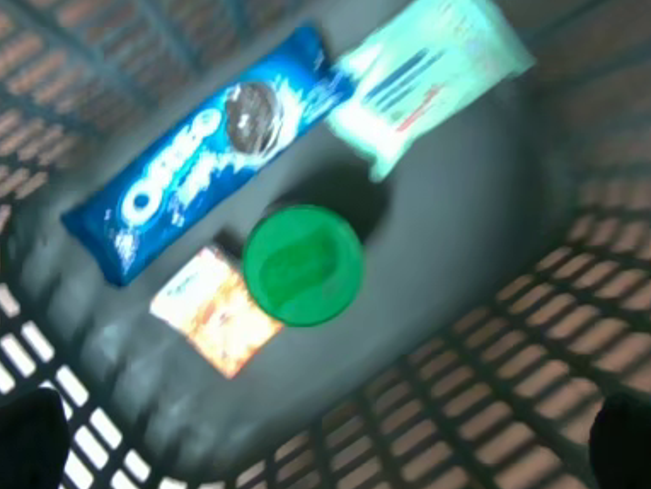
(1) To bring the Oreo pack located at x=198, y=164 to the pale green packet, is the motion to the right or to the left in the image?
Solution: Right
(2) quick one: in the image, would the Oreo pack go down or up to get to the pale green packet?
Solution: Up
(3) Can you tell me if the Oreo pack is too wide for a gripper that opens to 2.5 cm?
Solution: Yes
